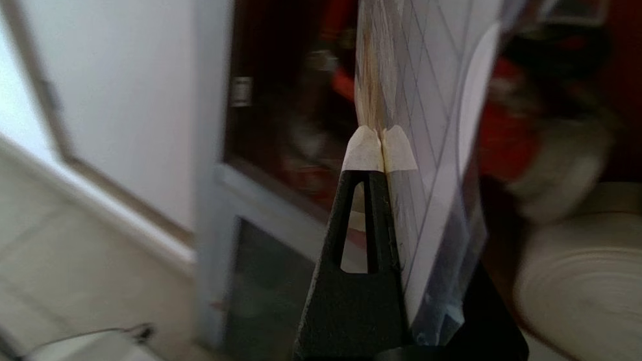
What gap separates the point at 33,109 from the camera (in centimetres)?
112.5

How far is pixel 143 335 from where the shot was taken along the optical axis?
4.158 ft

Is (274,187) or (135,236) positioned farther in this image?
(135,236)

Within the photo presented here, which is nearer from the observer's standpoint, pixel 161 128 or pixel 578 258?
pixel 578 258

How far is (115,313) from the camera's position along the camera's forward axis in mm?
1274

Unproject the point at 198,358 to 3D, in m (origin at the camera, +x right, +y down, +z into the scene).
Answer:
(-0.343, 0.501, 1.248)

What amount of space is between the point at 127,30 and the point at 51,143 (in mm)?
677

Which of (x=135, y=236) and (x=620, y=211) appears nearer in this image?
(x=620, y=211)

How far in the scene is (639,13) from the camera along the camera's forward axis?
0.310 meters

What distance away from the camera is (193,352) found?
1.252m

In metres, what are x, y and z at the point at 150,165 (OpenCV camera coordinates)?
(-0.409, -0.038, 1.054)

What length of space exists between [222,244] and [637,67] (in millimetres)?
511

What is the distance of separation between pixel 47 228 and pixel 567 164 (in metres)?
1.487

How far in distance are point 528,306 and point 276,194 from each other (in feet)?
0.928

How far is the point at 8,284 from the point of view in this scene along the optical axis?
4.165ft

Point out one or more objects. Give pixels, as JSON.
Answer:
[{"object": "card", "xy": [430, 120]}]

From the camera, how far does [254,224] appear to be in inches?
20.14

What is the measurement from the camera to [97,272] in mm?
1328
